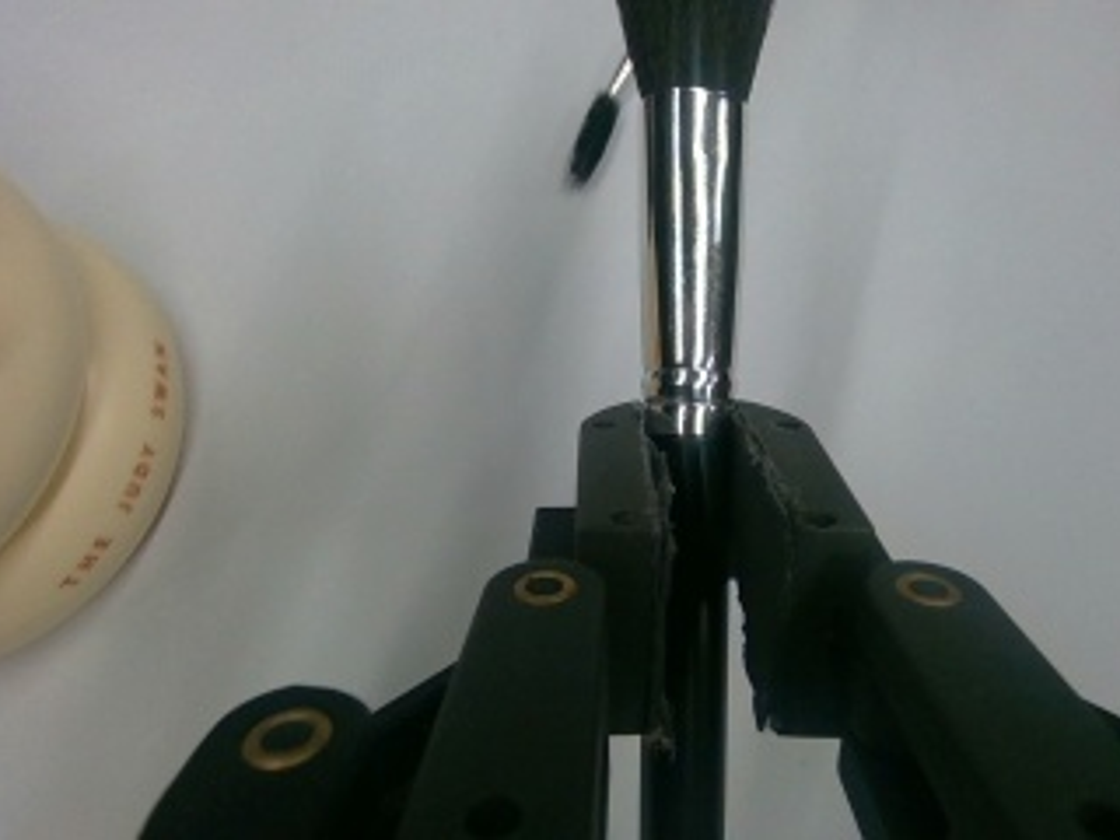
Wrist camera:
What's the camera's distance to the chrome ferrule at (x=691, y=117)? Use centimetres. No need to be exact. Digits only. 9
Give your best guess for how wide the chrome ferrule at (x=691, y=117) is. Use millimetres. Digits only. 11
